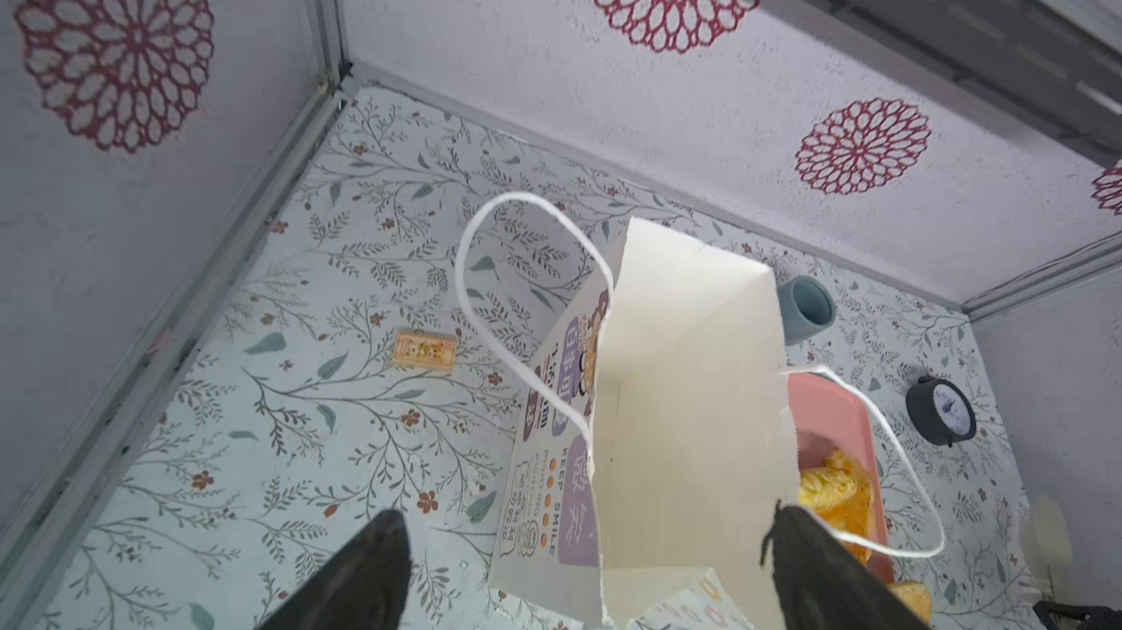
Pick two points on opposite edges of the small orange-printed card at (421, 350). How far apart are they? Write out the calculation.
Physical size ≈ 5.9 cm
Edges: (395, 346), (454, 355)
Size in pixels = sqrt((454 - 395)^2 + (355 - 346)^2) = 60 px
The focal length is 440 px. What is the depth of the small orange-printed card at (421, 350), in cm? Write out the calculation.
Depth = focal length * physical size / size in pixels = 440 * 5.9 / 60 = 43.3 cm
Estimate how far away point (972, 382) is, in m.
0.780
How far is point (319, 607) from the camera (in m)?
0.068
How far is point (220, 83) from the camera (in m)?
0.449
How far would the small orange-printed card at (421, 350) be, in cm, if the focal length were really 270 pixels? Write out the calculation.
Depth = focal length * physical size / size in pixels = 270 * 5.9 / 60 = 26.6 cm
